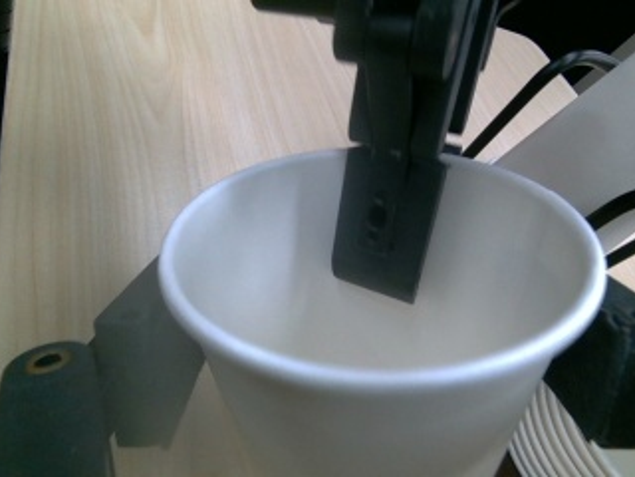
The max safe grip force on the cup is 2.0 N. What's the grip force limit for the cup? The grip force limit for the cup is 2.0 N.
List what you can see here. White cup, dark gripper parts, black cables, wood-grain surface, ribbed white item
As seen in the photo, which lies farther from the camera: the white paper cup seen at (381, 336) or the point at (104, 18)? the point at (104, 18)
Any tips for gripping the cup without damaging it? Grip gently, avoid crushing the wall
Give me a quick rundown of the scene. A white cup fills much of the view, with a dark gripper part reaching down inside it and other dark parts on either side. It's over a light wood-grain surface. Black cables and a ribbed white item are visible on the right.
